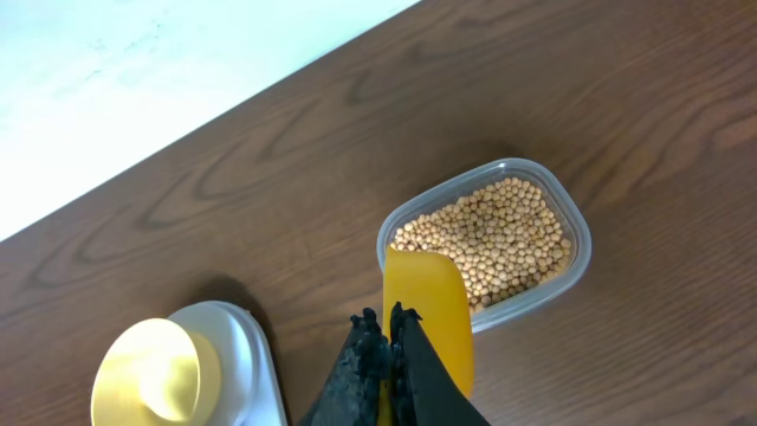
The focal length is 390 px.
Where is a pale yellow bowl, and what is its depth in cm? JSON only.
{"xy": [156, 389], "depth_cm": 37.3}
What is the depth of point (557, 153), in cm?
38.7
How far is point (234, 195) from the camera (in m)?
0.49
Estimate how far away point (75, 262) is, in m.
0.53
